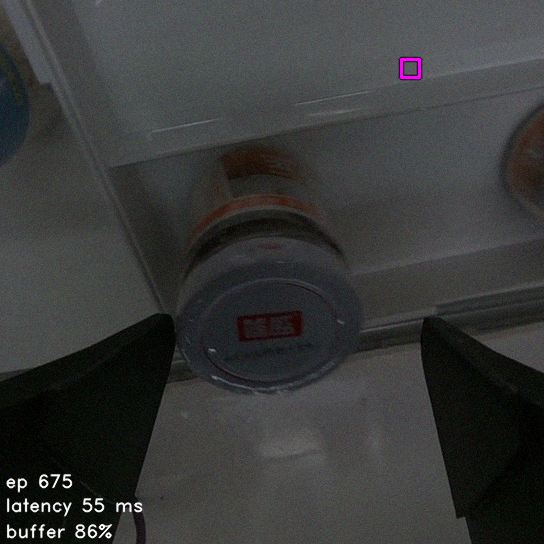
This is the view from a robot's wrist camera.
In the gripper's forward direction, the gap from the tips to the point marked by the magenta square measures 11.2 centimeters.
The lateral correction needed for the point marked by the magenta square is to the right.
